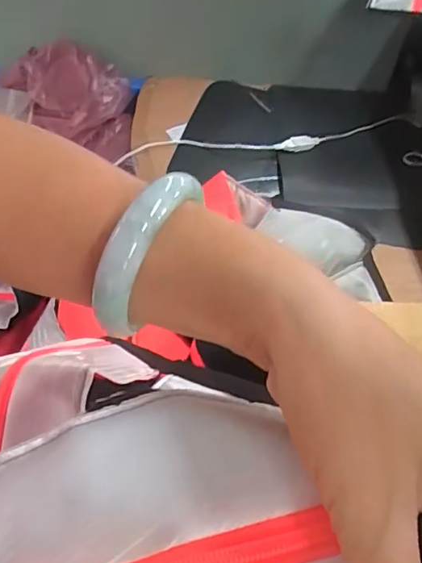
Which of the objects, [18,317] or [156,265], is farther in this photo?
[18,317]

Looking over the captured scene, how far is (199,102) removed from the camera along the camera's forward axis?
0.924m

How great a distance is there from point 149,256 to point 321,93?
847mm

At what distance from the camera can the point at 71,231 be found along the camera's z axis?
0.206 meters

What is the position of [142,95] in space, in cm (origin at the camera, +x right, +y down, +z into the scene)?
(-12.0, -32.5, 91.5)

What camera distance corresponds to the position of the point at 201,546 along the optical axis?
0.182 meters

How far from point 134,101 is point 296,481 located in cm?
85.2

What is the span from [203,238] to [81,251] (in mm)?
50

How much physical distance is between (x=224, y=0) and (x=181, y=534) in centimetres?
102.2

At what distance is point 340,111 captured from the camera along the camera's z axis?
3.117 ft

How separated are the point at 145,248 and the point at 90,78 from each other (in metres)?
0.778

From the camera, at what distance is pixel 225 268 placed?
0.184 meters

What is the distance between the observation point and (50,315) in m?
0.517

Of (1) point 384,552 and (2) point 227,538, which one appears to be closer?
(1) point 384,552

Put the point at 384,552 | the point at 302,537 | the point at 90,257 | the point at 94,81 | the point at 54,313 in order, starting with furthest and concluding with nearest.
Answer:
1. the point at 94,81
2. the point at 54,313
3. the point at 90,257
4. the point at 302,537
5. the point at 384,552

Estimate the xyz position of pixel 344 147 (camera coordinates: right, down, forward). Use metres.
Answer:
(0.228, -0.230, 0.904)

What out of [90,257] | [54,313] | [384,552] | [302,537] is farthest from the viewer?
[54,313]

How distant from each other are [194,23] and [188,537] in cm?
107.2

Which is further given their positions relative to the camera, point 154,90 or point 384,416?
point 154,90

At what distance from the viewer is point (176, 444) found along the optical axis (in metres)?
0.200

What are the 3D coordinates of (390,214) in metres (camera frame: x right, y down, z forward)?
(0.274, -0.104, 0.816)

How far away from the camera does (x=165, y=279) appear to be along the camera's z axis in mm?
194

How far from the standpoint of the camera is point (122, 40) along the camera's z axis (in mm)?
1130
